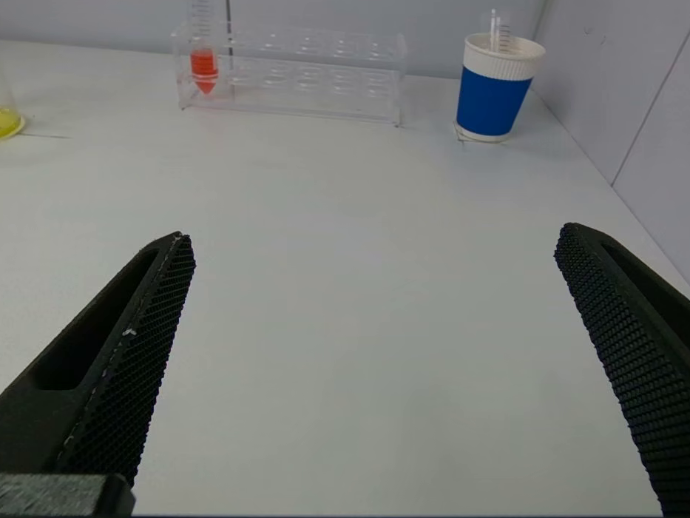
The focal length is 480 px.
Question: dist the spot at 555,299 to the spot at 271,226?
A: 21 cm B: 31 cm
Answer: A

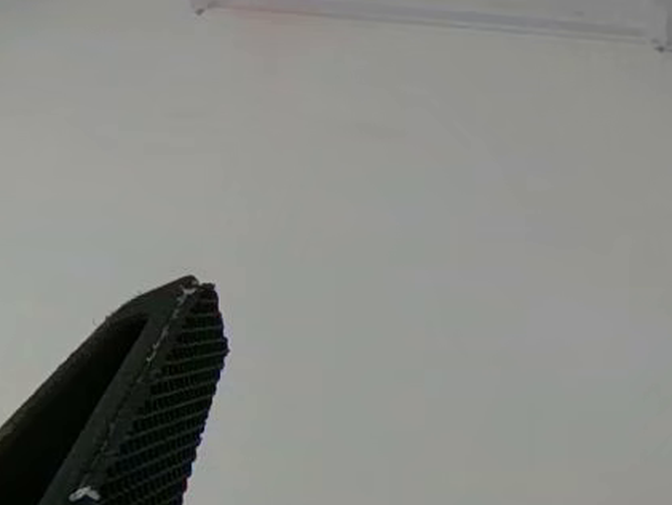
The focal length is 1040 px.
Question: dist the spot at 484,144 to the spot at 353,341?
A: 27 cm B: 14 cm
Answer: B

